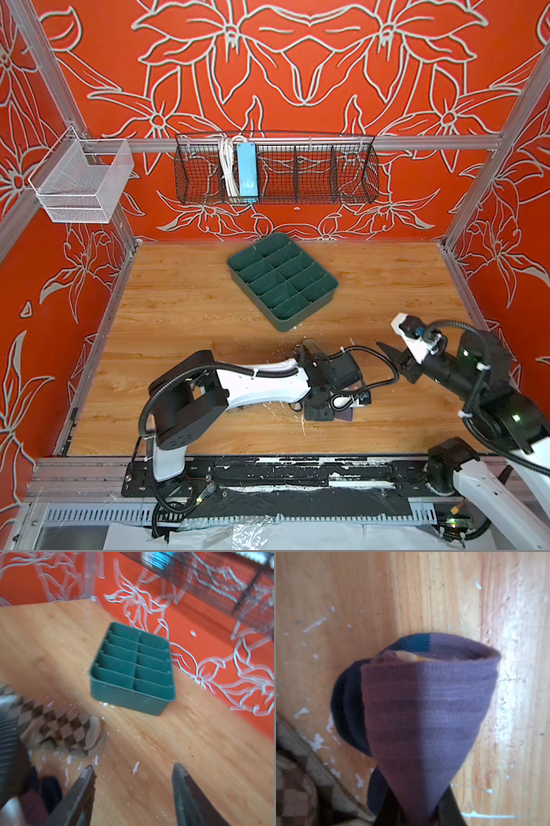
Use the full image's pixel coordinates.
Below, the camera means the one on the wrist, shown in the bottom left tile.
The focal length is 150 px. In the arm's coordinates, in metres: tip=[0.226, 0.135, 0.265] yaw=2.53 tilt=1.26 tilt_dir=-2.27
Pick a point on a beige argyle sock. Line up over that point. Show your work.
Beige argyle sock: pixel (62, 722)
Where the gripper would land: (96, 821)
Offset right in the picture ≈ -0.105 m
Offset up in the picture ≈ 0.164 m
Picture right, in the arm's axes = (cos(yaw), sin(yaw)) = (cos(2.53), sin(2.53)) = (-0.819, 0.574)
Picture up, in the arm's axes = (-sin(yaw), cos(yaw)) = (-0.574, -0.819)
Move = offset right × picture right + offset up × picture up = -0.105 × (-0.819, 0.574) + 0.164 × (-0.574, -0.819) = (-0.008, -0.195) m
Goal = tip + move = (0.226, 0.135) + (-0.008, -0.195) = (0.218, -0.060) m
Distance to move = √((-0.008)² + (-0.195)²) = 0.195 m
Lined up to begin with (within 0.02 m)? 0.195 ≥ 0.02, so no
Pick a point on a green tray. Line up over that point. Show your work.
Green tray: pixel (128, 697)
Where the gripper would land: (96, 821)
Offset right in the picture ≈ 0.042 m
Offset up in the picture ≈ 0.231 m
Picture right, in the arm's axes = (cos(yaw), sin(yaw)) = (cos(2.53), sin(2.53)) = (-0.819, 0.574)
Picture up, in the arm's axes = (-sin(yaw), cos(yaw)) = (-0.574, -0.819)
Move = offset right × picture right + offset up × picture up = 0.042 × (-0.819, 0.574) + 0.231 × (-0.574, -0.819) = (-0.167, -0.165) m
Goal = tip + move = (0.226, 0.135) + (-0.167, -0.165) = (0.059, -0.030) m
Distance to move = √((-0.167)² + (-0.165)²) = 0.235 m
Lined up to begin with (within 0.02 m)? 0.235 ≥ 0.02, so no
